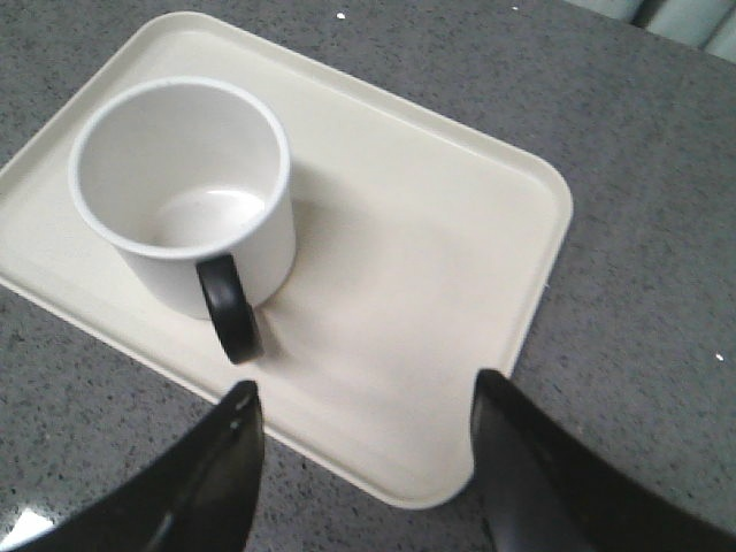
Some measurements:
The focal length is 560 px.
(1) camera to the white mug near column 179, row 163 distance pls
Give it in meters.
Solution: 0.309 m
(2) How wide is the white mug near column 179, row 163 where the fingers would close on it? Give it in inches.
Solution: 4.6 in
